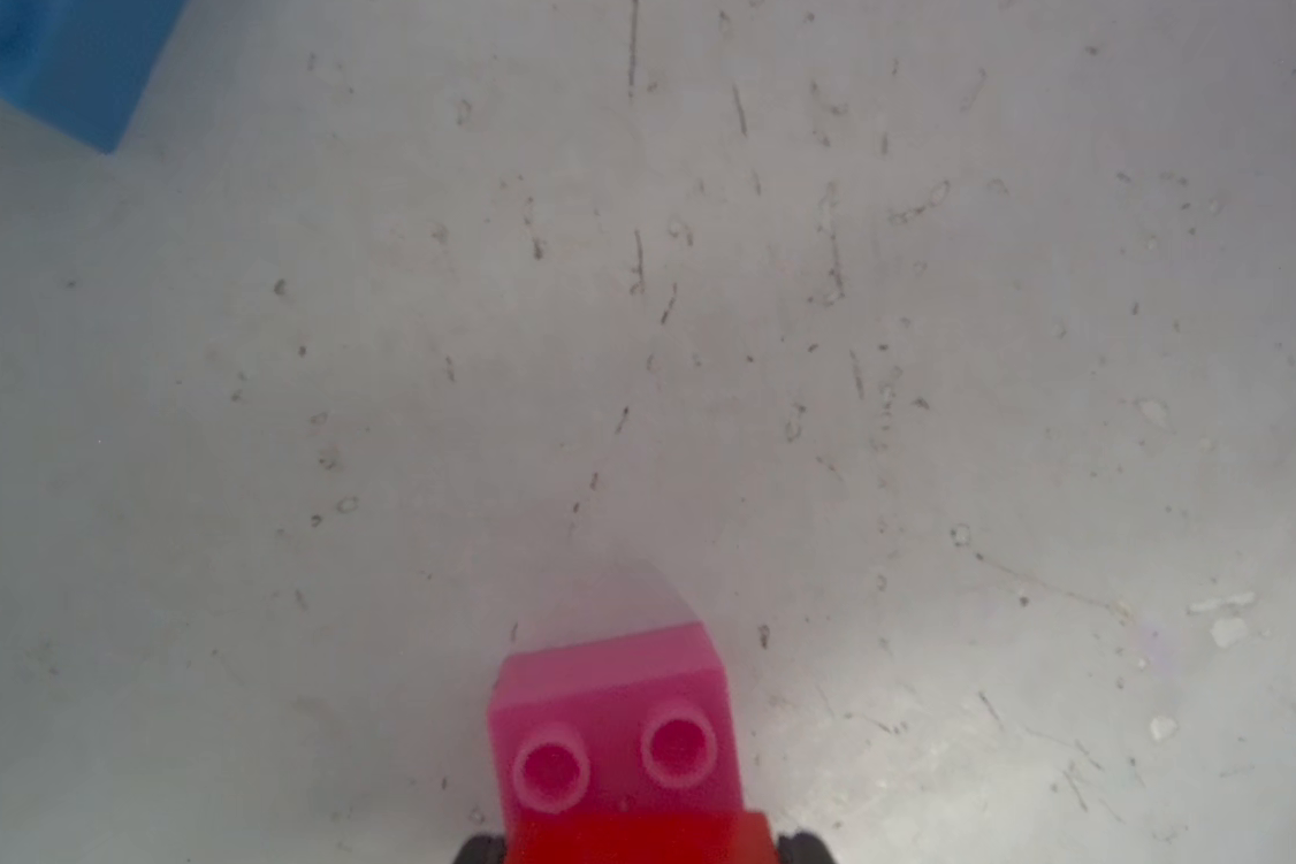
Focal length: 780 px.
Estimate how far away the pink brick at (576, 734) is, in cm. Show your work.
Real span: about 3.1 cm
Opposite edges: (491, 746), (731, 714)
Span in pixels = sqrt((731 - 491)^2 + (746 - 714)^2) = 242 px
Distance from the camera = focal length * real span / span in pixels = 780 * 3.1 / 242 = 10.0 cm
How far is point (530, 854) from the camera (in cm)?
9.0
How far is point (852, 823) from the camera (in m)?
0.12
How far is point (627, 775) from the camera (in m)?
0.10
